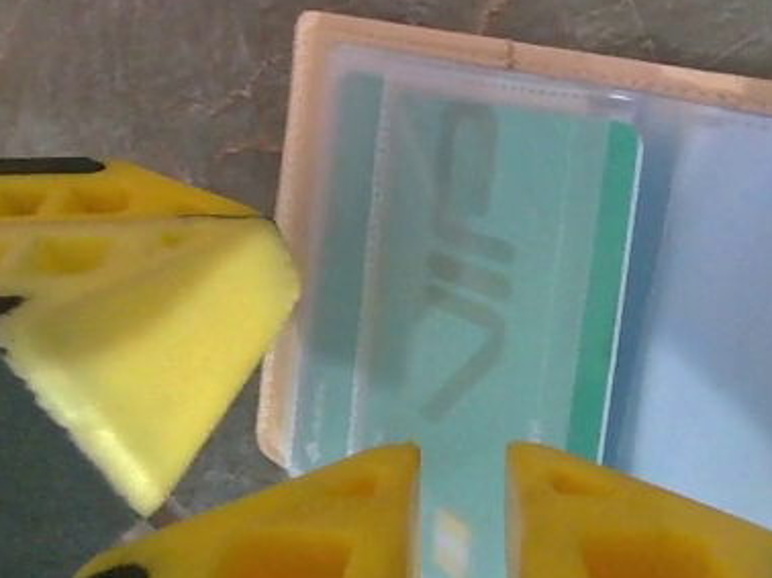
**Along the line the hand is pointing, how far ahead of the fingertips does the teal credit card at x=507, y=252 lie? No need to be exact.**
5 centimeters

